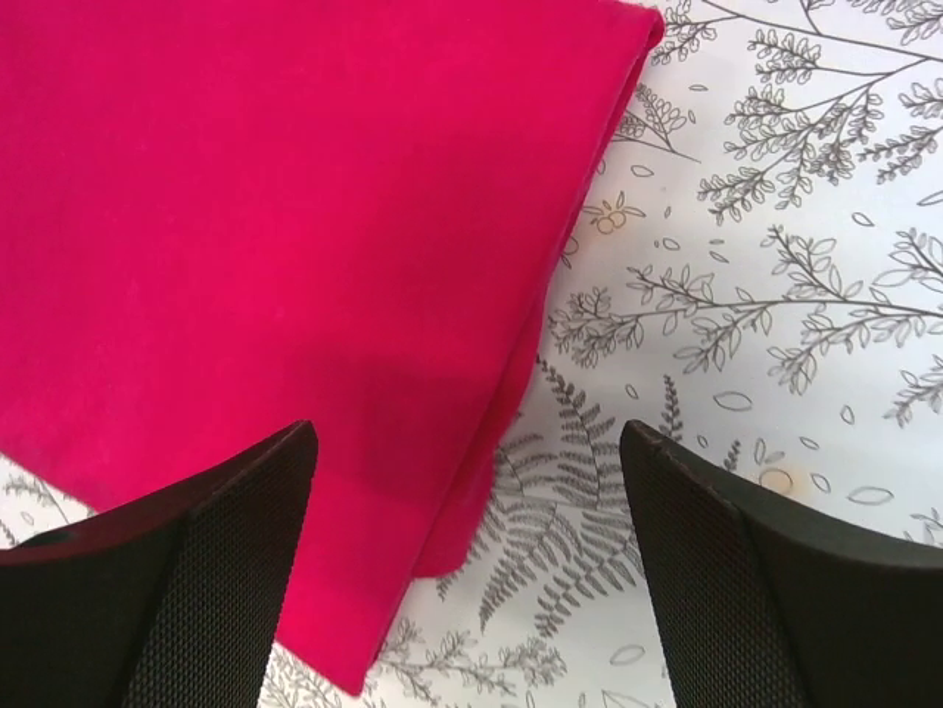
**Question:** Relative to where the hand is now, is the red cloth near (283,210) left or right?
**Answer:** left

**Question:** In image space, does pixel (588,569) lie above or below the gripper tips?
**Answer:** below

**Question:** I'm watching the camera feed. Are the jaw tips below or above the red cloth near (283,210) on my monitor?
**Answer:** below

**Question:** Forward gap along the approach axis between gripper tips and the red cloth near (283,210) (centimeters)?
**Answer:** 6.9

